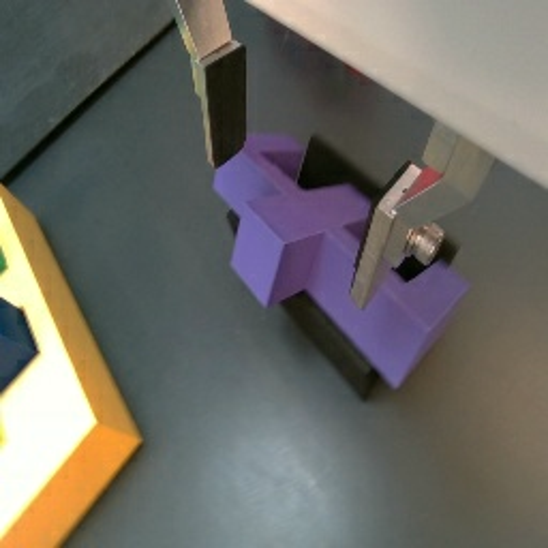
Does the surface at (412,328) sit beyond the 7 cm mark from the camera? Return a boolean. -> true
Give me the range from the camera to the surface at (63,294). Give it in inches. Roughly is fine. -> roughly 11 in
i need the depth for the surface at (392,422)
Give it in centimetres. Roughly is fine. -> roughly 21 cm
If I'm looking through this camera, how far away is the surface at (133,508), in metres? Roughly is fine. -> roughly 0.22 m
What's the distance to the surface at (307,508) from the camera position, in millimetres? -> roughly 200 mm
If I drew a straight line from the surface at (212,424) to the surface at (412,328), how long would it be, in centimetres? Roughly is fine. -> roughly 14 cm
